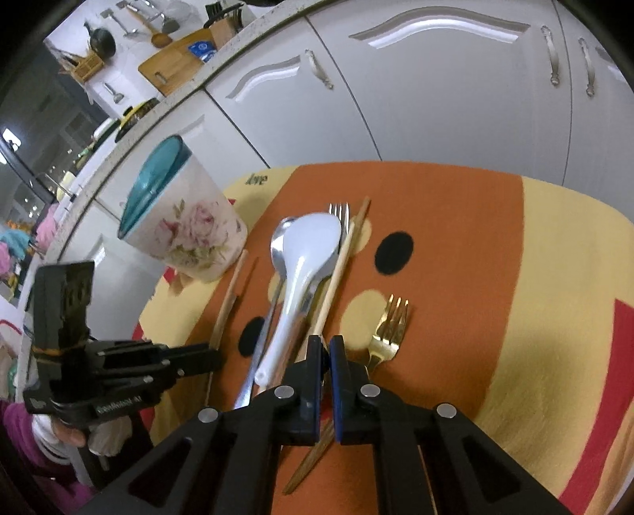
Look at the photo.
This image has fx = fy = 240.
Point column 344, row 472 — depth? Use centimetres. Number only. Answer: 10.8
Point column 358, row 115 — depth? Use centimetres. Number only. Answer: 45.0
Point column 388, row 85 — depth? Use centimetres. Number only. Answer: 34.3
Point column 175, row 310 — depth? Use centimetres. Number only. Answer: 27.3
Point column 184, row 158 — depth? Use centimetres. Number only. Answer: 17.8
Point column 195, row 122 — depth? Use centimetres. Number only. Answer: 55.9
